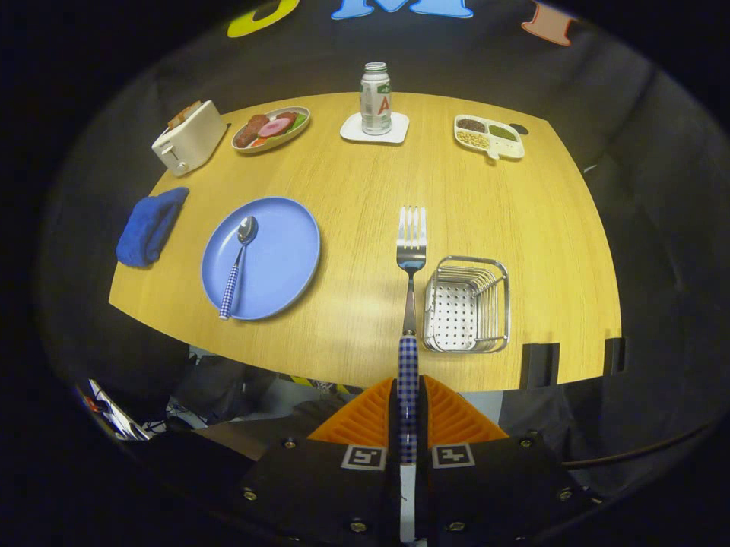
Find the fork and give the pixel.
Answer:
(411, 250)

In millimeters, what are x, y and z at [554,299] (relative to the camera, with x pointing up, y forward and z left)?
(-42, 284, -273)

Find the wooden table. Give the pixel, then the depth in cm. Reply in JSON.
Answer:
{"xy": [373, 189], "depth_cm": 38.9}

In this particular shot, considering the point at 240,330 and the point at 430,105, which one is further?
the point at 430,105

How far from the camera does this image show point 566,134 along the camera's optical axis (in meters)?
0.451

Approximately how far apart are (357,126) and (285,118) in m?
0.195

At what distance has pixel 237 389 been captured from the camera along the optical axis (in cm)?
63.0

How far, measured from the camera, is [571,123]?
0.403 m

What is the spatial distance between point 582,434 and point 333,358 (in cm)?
126.3

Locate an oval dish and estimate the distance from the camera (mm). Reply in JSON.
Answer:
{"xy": [271, 127], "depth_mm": 473}

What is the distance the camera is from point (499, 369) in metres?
0.267

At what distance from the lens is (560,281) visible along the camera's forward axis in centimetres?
29.2

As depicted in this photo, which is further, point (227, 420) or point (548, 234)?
point (227, 420)

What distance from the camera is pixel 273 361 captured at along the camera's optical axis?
1.011 ft

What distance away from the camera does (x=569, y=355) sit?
25.1 centimetres

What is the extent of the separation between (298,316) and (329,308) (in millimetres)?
46

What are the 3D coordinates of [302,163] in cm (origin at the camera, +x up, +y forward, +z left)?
(24.4, 43.6, 13.1)

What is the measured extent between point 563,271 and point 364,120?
0.486 meters

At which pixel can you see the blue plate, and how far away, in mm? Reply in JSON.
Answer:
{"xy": [277, 261], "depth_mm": 350}

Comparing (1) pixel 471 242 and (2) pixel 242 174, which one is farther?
(2) pixel 242 174

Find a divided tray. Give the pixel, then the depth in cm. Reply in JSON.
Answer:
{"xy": [490, 137], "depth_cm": 40.3}

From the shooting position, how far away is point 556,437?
710mm

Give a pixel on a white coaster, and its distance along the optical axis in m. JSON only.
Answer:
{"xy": [398, 132], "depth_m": 0.437}
